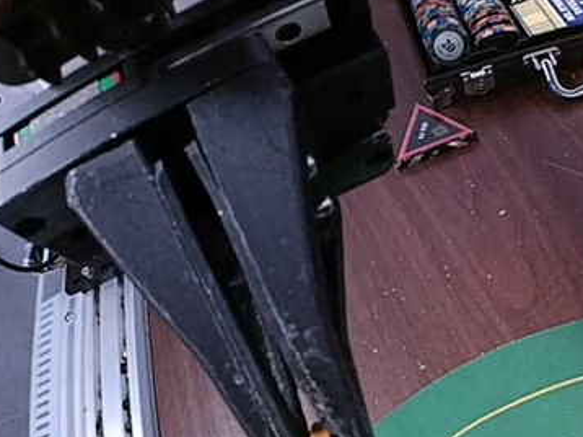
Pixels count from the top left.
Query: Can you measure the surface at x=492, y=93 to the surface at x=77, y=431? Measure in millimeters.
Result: 445 millimeters
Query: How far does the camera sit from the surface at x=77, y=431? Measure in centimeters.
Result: 40.9 centimeters
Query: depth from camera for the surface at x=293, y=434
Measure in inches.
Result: 3.9 inches
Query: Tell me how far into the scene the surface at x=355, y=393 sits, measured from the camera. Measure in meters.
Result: 0.101 meters
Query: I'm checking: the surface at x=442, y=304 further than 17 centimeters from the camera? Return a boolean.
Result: true
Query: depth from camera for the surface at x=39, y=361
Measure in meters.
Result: 0.479 meters
